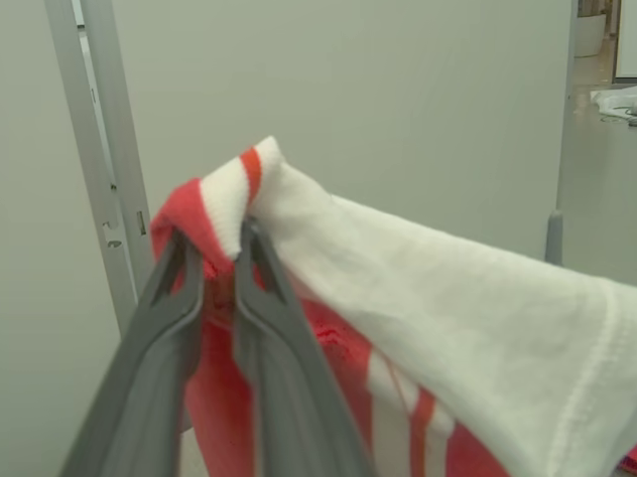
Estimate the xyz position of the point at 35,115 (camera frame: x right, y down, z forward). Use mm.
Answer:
(-333, -147, 525)

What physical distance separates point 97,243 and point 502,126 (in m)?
0.924

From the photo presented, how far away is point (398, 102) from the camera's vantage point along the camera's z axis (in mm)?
934

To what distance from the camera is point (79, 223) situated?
1.957 ft

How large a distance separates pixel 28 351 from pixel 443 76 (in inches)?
34.20

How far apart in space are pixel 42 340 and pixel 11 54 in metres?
0.368

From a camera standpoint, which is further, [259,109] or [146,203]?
[259,109]

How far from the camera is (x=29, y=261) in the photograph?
1.847 ft

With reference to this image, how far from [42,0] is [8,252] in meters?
0.306

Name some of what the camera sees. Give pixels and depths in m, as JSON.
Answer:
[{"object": "metal post", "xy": [91, 90], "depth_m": 0.567}]

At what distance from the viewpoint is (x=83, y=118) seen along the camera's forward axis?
0.566 metres

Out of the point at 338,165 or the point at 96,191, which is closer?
the point at 96,191

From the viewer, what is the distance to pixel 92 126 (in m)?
0.576

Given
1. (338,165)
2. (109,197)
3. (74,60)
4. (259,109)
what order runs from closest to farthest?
(74,60) → (109,197) → (259,109) → (338,165)

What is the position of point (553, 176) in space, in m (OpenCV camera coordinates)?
(0.584, -0.162, 1.404)

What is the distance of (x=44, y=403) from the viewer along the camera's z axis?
62.5 centimetres

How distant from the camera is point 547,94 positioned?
4.205 ft

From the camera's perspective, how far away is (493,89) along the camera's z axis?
1121mm
